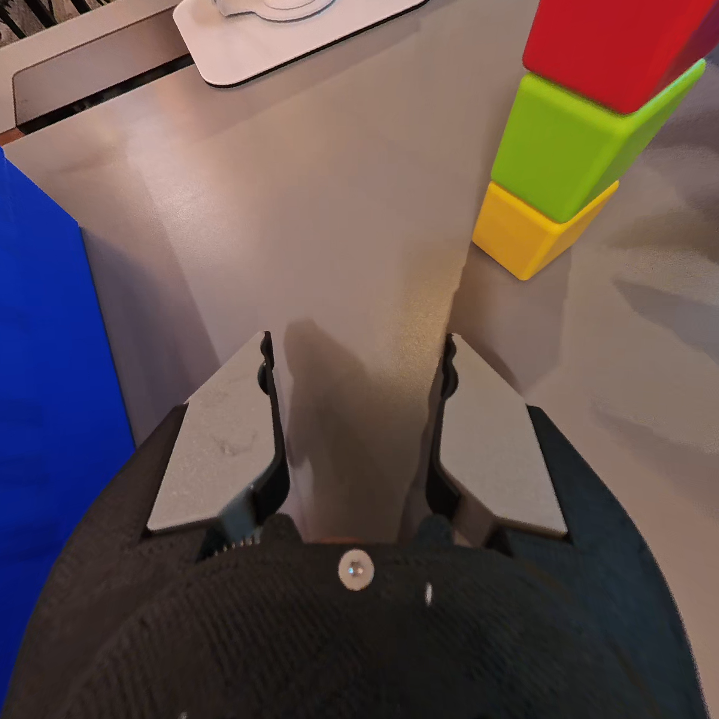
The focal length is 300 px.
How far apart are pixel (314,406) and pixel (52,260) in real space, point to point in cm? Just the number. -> 17.0
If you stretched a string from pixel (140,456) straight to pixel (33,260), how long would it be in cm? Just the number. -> 16.0
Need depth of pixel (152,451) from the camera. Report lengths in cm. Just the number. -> 7.4
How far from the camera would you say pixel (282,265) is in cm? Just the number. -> 19.2
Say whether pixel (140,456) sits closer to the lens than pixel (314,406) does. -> yep
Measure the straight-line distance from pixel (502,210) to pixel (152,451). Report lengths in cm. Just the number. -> 16.8
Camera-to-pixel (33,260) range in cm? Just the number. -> 15.6
